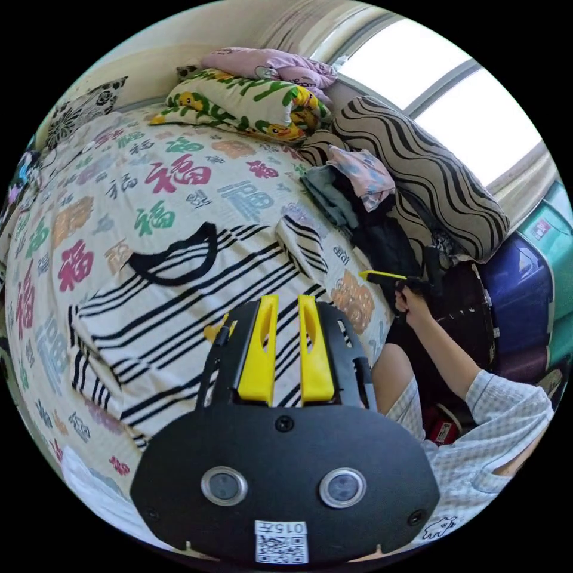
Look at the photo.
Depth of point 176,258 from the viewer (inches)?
The depth is 9.9 in.
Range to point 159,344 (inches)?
Its depth is about 7.9 in.
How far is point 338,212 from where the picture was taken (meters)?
0.491 m.
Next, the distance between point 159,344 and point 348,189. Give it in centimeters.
Looks like 64.3 cm.
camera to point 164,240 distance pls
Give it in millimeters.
Around 255 mm.
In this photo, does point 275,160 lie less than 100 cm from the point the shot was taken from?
yep
